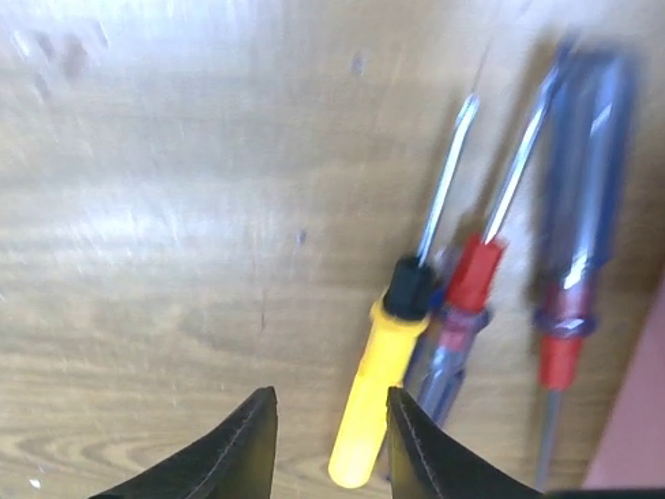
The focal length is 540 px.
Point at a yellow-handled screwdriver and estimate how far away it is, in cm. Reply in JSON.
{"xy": [398, 314], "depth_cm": 17.1}
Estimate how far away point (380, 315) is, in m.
0.175
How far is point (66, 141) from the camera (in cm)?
16.7
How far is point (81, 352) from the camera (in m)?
0.209
